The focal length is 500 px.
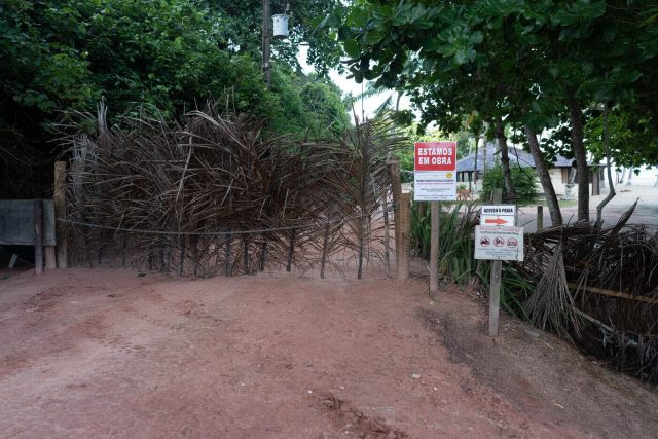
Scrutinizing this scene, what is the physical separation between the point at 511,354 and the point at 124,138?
5.33m

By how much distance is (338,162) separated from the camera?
5809 mm

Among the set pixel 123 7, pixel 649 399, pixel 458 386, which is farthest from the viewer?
pixel 123 7

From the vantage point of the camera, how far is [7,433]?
286 centimetres

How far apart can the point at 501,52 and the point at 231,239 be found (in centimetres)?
388

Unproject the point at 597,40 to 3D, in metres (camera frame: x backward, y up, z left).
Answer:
(-3.96, 1.42, -2.14)

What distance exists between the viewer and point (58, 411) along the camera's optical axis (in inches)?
122

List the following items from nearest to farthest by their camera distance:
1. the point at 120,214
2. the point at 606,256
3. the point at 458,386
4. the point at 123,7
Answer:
the point at 458,386
the point at 606,256
the point at 120,214
the point at 123,7

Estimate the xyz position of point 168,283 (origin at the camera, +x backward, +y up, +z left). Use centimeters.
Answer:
(-607, -78, 196)

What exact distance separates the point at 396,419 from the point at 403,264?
8.40ft

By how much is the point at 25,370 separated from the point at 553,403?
414cm

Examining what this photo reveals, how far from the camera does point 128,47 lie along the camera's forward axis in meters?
8.66

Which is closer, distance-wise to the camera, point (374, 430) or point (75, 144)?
point (374, 430)

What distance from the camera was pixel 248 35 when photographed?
17938 millimetres

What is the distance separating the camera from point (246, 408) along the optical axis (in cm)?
328

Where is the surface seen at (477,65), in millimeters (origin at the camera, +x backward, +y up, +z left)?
(-4461, 1380, -1329)

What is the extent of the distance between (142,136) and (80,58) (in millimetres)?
2444

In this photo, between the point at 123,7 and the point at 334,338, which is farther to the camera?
the point at 123,7

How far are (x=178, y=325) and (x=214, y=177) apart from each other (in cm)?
199

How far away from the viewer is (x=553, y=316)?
539 centimetres

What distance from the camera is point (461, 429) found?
3293 mm

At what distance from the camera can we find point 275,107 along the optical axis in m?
11.0

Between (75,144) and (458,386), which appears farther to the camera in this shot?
(75,144)
